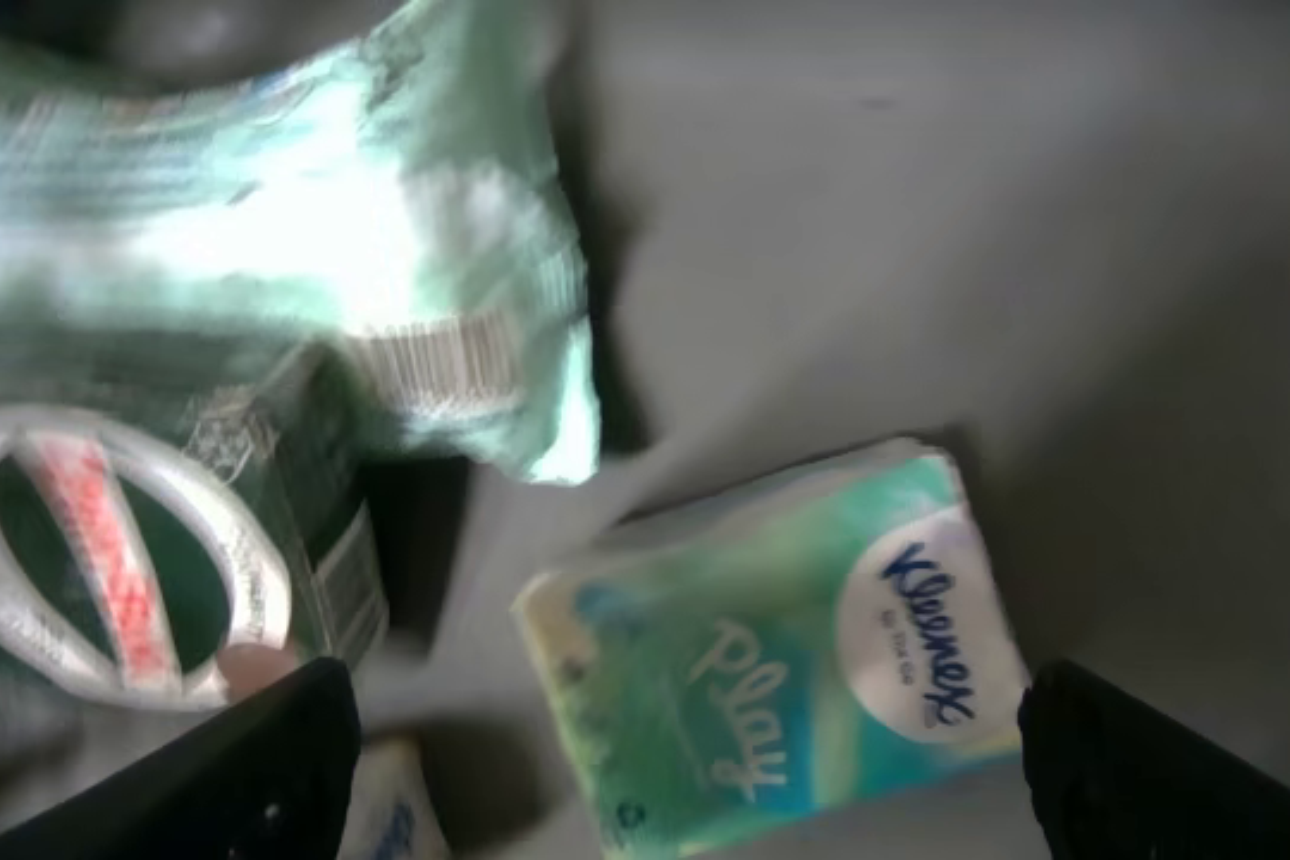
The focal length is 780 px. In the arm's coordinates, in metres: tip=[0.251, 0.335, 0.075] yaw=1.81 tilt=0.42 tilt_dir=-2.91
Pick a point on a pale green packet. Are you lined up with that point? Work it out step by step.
Pale green packet: at (775, 648)
Going straight down, the gripper lands at: (676, 639)
Offset right in the picture ≈ 0.015 m
Offset up in the picture ≈ -0.001 m
Picture right, in the arm's axes = (cos(yaw), sin(yaw)) = (cos(1.81), sin(1.81)) = (-0.237, 0.972)
Picture up, in the arm's axes = (-sin(yaw), cos(yaw)) = (-0.972, -0.237)
Move = offset right · picture right + offset up · picture up = 0.015 · (-0.237, 0.972) + (-0.001) · (-0.972, -0.237) = (-0.003, 0.015) m
Goal = tip + move = (0.251, 0.335) + (-0.003, 0.015) = (0.248, 0.350) m
Distance to move = √((-0.003)² + 0.015²) = 0.015 m
Lined up (within 0.02 m)? 0.015 < 0.02, so yes
